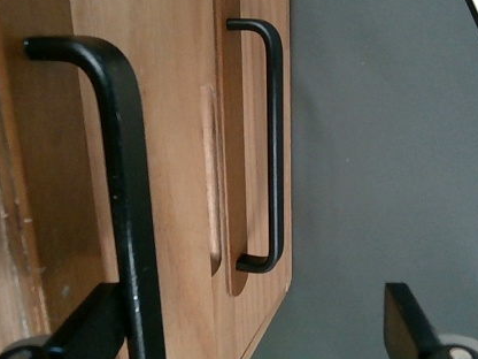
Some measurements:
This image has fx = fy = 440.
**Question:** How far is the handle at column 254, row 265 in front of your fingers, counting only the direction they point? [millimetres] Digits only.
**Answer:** 142

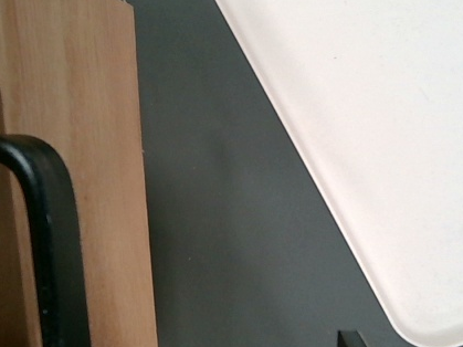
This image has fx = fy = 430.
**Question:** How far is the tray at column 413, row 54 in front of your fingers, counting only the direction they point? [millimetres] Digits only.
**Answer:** 184

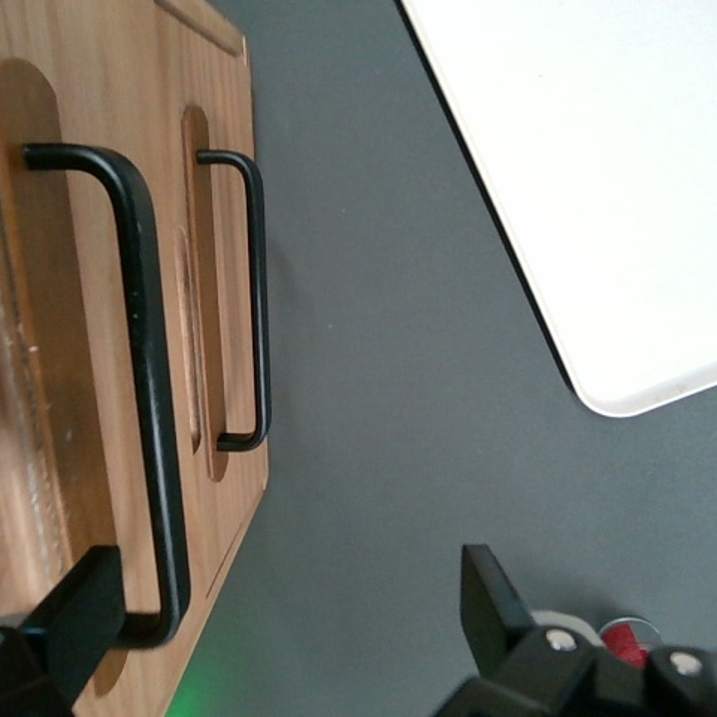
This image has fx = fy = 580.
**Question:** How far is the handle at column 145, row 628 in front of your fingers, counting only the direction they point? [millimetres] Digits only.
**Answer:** 37

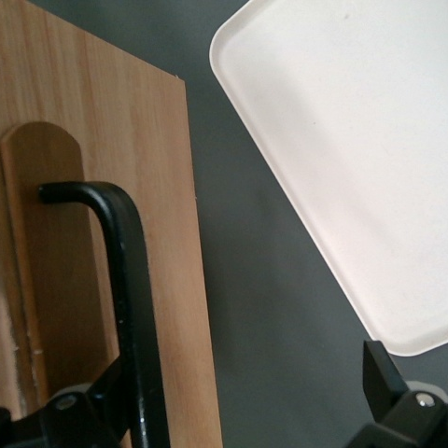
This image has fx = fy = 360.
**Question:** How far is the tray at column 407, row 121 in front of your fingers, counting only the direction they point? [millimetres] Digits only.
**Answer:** 195

